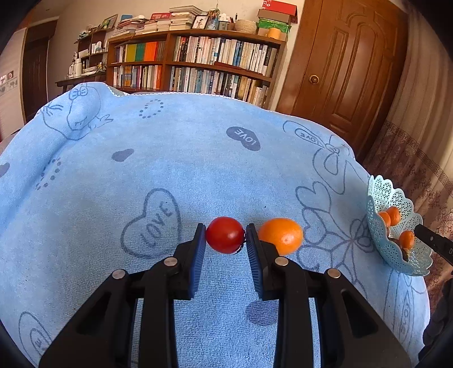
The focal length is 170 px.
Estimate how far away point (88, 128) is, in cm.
23.6
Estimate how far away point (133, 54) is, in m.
1.097
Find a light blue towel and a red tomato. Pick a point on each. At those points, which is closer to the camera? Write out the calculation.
Light blue towel: at (112, 178), depth ≈ 17.6 cm
Red tomato: at (225, 231), depth ≈ 11.4 cm
Comparison: 11.4 < 17.6
Closer: red tomato
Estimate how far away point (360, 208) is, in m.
0.238
